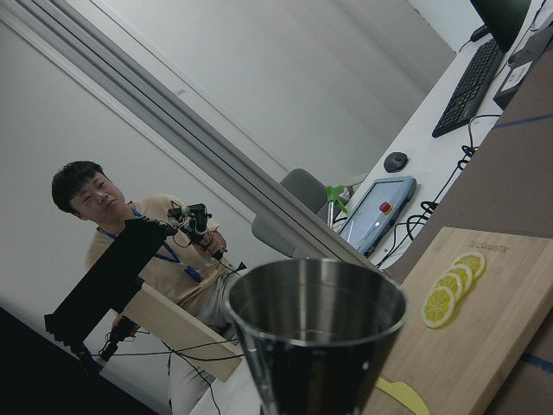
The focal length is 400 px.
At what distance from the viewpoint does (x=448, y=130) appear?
3.903 ft

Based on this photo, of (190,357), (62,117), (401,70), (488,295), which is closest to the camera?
(488,295)

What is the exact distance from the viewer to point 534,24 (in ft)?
3.865

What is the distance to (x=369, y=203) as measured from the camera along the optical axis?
1239mm

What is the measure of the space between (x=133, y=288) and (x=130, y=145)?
4.822ft

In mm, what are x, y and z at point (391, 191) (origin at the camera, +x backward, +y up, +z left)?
(-1167, 53, -333)

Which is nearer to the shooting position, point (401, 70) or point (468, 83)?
point (468, 83)

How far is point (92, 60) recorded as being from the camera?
585 mm

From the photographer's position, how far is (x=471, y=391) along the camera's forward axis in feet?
1.423

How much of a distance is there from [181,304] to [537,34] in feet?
4.906

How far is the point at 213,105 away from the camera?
259.4cm

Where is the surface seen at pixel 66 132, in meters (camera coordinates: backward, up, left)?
(-2.359, 0.453, 1.234)

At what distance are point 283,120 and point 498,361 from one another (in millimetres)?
2435

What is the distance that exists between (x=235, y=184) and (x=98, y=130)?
2.075 m

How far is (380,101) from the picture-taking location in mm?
2876

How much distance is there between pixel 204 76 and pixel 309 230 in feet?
7.121

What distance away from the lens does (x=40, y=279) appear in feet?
7.568

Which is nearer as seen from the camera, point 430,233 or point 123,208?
point 430,233

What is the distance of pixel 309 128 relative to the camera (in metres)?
2.786

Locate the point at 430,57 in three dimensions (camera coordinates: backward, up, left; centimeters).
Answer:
(-245.5, 93.1, -94.0)

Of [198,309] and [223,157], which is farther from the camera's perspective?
[198,309]

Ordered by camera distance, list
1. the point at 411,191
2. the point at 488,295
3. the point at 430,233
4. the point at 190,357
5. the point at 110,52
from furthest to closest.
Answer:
the point at 190,357 → the point at 411,191 → the point at 430,233 → the point at 110,52 → the point at 488,295

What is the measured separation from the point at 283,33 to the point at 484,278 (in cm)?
256.1
